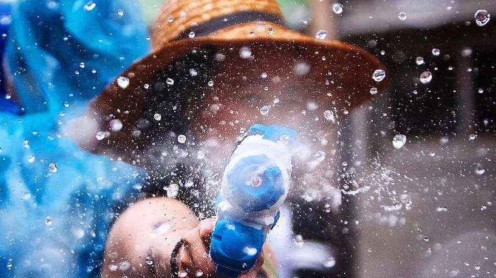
Prompt: Say the depth of the woven straw hat brim. In meters, please.
Response: 0.680 m, roughly.

Prompt: The woven straw hat brim: how long in meters?
Response: Best guess, 0.340 m.

